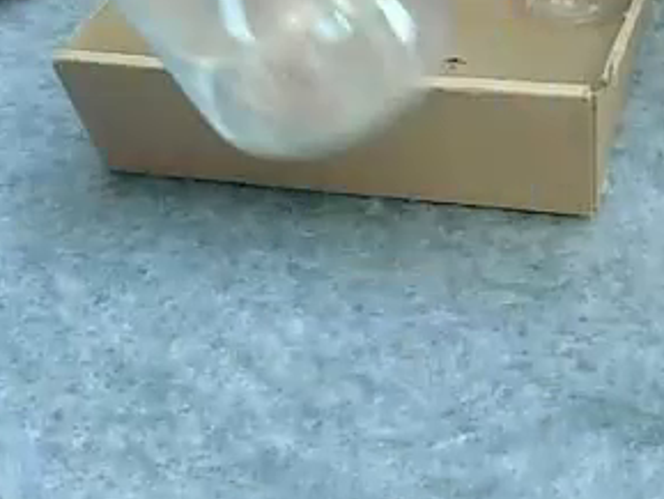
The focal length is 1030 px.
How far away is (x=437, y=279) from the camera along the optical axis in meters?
0.27

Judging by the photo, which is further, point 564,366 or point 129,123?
point 129,123

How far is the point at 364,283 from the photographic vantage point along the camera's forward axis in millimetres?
275

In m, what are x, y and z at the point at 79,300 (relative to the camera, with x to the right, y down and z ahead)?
(-0.067, 0.014, 0.290)

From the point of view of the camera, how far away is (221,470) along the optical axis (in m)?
0.24

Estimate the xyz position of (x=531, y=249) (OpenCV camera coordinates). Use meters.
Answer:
(0.053, 0.000, 0.273)

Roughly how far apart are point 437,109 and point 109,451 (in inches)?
4.54

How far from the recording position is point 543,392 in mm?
238

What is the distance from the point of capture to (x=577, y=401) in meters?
0.23

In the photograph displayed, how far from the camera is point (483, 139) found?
0.873 ft

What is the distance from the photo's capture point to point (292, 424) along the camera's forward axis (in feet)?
0.81

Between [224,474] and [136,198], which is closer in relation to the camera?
[224,474]

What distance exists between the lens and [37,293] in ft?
0.97

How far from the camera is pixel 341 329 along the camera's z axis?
0.869 feet

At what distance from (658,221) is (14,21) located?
0.25 meters

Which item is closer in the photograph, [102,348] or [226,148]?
[102,348]

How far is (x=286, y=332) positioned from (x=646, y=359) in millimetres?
91

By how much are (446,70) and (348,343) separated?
115 mm

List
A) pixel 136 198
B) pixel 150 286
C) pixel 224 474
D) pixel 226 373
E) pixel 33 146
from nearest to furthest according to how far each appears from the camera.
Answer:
1. pixel 224 474
2. pixel 226 373
3. pixel 150 286
4. pixel 136 198
5. pixel 33 146

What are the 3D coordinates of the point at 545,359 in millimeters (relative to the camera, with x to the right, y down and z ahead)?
(51, 26, 245)

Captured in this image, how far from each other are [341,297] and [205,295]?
0.04 m

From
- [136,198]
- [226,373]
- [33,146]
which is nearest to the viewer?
[226,373]

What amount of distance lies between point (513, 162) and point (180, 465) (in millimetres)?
113
